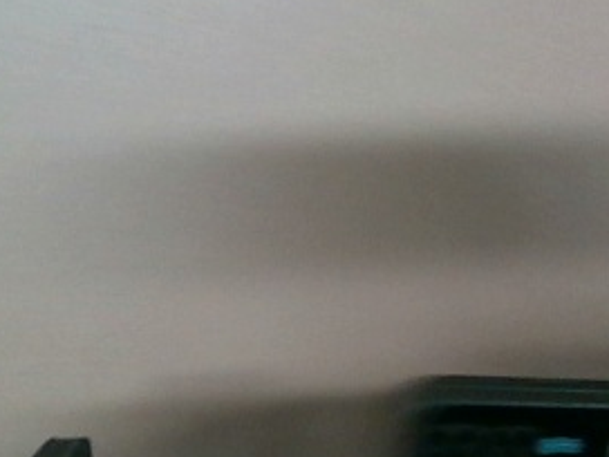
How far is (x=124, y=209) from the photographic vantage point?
20.5 centimetres

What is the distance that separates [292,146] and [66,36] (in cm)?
5.6

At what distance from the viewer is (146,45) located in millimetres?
196

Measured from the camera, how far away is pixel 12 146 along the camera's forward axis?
0.202m

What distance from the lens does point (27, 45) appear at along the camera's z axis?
0.645ft

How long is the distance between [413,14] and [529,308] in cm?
7.6

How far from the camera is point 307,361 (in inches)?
8.36

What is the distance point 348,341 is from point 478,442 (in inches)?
1.51

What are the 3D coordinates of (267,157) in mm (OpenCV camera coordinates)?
(-8, -16, 201)

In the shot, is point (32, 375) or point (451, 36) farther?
point (32, 375)

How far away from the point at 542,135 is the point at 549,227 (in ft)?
0.073

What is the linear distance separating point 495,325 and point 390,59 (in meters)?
0.069

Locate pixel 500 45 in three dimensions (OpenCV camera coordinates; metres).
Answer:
(0.045, -0.042, 0.193)

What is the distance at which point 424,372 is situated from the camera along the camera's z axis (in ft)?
0.694

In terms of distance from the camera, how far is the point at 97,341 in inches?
8.35

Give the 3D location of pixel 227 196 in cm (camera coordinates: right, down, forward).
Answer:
(-1.7, -0.8, 20.3)

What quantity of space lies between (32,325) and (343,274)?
0.238 ft

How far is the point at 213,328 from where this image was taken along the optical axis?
211mm

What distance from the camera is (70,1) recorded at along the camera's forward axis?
7.64 inches
